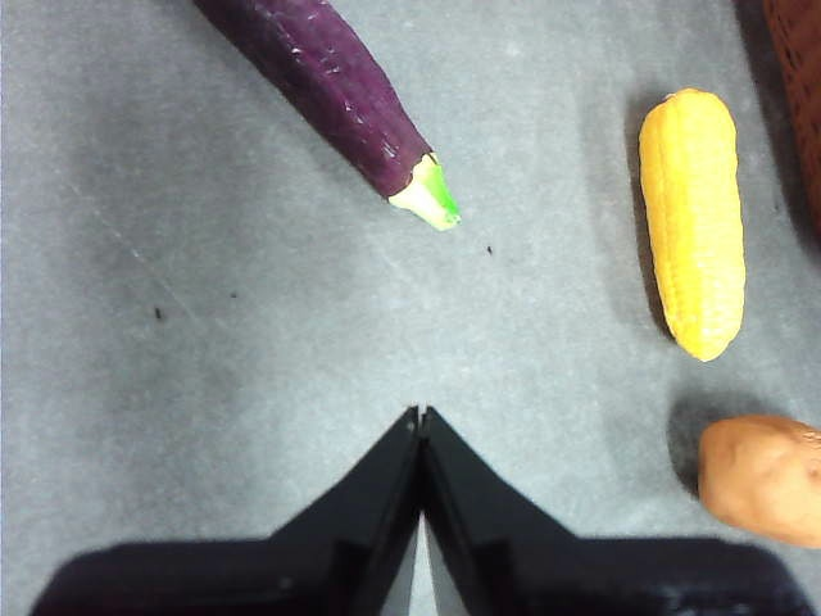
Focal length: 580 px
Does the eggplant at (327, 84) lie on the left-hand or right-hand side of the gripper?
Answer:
left
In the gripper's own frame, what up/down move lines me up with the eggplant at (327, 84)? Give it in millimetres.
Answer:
up 74 millimetres
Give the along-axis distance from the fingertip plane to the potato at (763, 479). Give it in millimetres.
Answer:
roughly 98 millimetres
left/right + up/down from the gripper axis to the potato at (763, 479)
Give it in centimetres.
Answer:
right 15.0 centimetres, then down 8.7 centimetres
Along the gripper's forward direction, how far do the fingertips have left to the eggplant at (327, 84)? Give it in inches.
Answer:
roughly 5.2 inches
